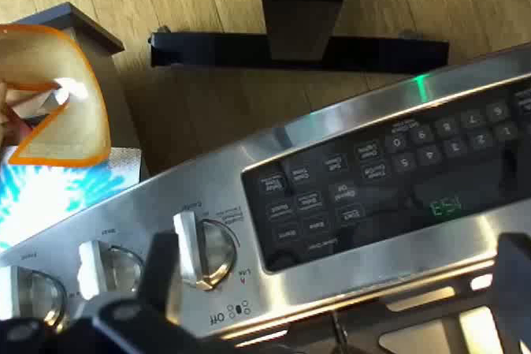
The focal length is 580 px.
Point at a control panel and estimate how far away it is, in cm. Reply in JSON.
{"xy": [457, 166], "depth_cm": 42.6}
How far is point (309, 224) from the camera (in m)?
0.436
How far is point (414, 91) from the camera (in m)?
0.446
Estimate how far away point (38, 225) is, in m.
1.141
